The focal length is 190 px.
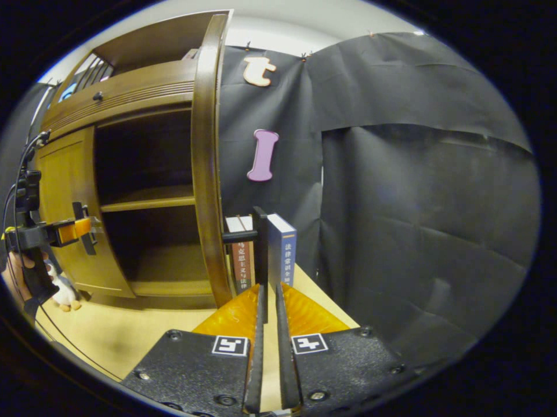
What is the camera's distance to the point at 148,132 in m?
0.450

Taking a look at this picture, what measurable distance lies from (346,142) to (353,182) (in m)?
0.218

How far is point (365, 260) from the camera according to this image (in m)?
0.758

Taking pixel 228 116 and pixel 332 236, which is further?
pixel 332 236

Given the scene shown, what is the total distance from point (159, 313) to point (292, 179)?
99.1 cm

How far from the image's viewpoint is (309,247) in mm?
1188

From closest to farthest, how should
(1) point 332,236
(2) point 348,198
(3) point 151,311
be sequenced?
1. (3) point 151,311
2. (2) point 348,198
3. (1) point 332,236

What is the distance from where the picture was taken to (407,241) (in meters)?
0.566

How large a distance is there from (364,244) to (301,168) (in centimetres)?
60.4

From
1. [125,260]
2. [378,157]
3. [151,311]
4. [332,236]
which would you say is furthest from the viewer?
[332,236]

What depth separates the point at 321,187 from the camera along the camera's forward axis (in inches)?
43.67

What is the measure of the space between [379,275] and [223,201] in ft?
2.952

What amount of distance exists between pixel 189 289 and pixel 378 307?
808 mm

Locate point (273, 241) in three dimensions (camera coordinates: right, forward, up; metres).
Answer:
(-0.013, 0.501, -0.104)

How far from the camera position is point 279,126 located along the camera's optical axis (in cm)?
97.2

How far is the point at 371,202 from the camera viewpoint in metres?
0.711

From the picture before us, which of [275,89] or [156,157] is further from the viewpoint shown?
[275,89]

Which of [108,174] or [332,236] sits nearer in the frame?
[108,174]

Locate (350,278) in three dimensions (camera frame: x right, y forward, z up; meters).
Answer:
(0.383, 0.860, -0.412)

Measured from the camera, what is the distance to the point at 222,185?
0.965 m

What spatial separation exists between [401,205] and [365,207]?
0.180 meters

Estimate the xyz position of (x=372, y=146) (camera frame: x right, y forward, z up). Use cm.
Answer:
(38.6, 65.3, 28.5)

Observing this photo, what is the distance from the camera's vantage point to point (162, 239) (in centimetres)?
61.7
